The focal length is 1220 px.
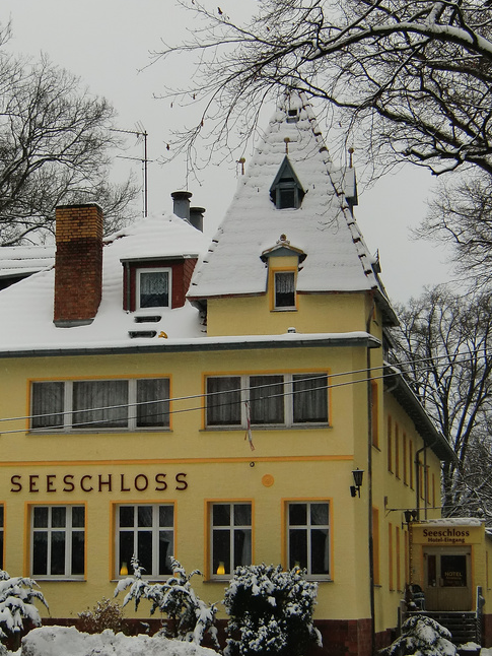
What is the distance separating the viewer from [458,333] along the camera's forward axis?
49.6 m

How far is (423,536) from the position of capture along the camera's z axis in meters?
34.6

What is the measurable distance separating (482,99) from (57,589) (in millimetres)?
15641

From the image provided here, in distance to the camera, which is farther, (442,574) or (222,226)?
(442,574)

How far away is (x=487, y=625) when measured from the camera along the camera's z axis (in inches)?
1609

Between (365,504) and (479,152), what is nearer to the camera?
(479,152)

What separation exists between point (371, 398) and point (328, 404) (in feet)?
6.48

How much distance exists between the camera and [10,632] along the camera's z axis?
866 inches

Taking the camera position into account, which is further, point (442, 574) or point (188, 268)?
point (442, 574)

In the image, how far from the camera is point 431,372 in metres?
48.6

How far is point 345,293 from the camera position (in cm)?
2675

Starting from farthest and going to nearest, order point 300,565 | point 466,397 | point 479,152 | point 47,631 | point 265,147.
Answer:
point 466,397 → point 265,147 → point 300,565 → point 47,631 → point 479,152

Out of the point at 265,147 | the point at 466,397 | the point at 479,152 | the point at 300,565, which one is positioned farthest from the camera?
the point at 466,397

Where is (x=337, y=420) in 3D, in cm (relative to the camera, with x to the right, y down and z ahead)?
(190, 193, 2548)

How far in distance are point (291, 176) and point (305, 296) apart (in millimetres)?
3512

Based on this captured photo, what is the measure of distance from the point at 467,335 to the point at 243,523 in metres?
25.0

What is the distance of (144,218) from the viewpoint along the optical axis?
30.7 m

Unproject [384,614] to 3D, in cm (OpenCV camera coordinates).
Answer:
(323, 667, 2843)

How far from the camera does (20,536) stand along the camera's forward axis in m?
26.5

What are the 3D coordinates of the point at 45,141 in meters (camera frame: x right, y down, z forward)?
(-6.25, -5.79, 37.92)

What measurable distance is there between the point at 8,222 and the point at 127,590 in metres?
16.1

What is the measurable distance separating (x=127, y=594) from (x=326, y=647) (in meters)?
4.22

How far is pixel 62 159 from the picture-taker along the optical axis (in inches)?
1489
